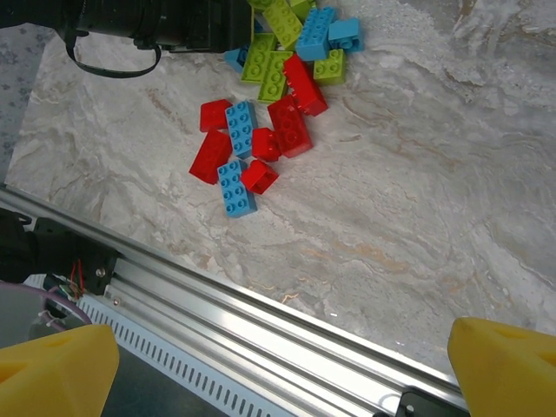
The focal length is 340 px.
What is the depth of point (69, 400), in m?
0.074
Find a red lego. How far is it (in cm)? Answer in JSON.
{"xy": [215, 151], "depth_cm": 41.8}
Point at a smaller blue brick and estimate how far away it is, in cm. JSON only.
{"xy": [240, 203], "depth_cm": 39.4}
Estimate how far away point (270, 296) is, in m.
0.386
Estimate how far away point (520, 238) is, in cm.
29.3
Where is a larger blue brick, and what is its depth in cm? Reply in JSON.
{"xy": [311, 47], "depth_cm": 35.9}
